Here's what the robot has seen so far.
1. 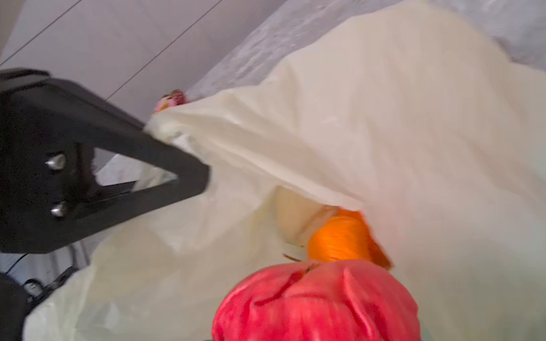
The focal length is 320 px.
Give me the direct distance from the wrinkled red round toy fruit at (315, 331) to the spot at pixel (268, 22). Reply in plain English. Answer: A string stretched from the wrinkled red round toy fruit at (315, 331) to the spot at pixel (268, 22) would measure 617 mm.
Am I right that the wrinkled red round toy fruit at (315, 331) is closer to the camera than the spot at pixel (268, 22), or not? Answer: yes
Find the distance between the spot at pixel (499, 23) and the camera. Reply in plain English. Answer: From the viewpoint of this photo, the spot at pixel (499, 23) is 378 mm away.
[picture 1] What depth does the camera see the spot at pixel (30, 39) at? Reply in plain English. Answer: Along the camera's viewing axis, the spot at pixel (30, 39) is 533 mm out.
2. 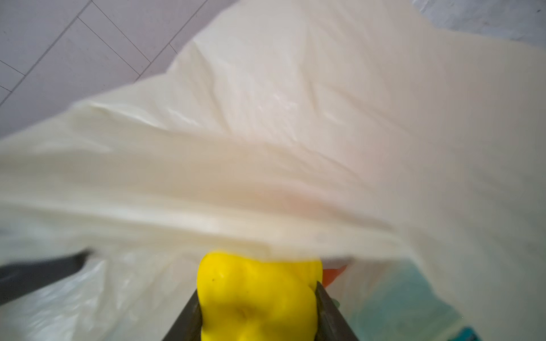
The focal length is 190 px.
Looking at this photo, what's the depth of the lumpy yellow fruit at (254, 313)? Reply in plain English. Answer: Seen from the camera, the lumpy yellow fruit at (254, 313) lies at a depth of 72 mm.
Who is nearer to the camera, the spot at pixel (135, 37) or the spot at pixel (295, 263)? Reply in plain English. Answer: Of the spot at pixel (135, 37) and the spot at pixel (295, 263), the shallower in depth is the spot at pixel (295, 263).
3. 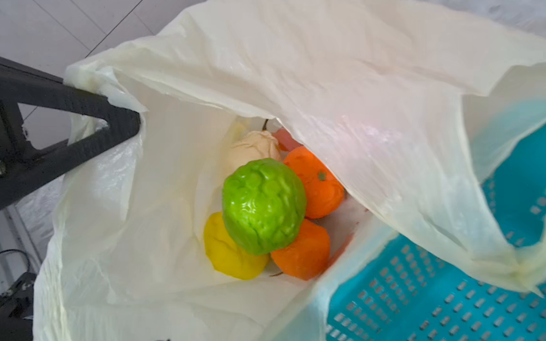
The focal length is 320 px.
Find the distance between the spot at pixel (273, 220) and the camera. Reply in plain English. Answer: In camera coordinates, the spot at pixel (273, 220) has a depth of 251 mm.
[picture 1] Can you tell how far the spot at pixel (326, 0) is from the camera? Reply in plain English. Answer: The camera's distance to the spot at pixel (326, 0) comes out to 571 mm.
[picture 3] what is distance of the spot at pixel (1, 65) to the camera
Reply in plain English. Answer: The camera is separated from the spot at pixel (1, 65) by 178 mm.
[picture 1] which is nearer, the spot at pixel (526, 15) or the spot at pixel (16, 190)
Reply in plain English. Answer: Of the spot at pixel (526, 15) and the spot at pixel (16, 190), the camera is closer to the spot at pixel (16, 190).
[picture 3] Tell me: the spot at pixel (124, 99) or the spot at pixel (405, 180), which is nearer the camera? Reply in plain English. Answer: Of the two, the spot at pixel (124, 99) and the spot at pixel (405, 180), the one nearest the camera is the spot at pixel (405, 180).
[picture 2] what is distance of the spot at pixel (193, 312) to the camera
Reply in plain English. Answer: The range from the camera to the spot at pixel (193, 312) is 71 mm.
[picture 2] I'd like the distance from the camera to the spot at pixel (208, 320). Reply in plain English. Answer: The camera is separated from the spot at pixel (208, 320) by 73 mm.
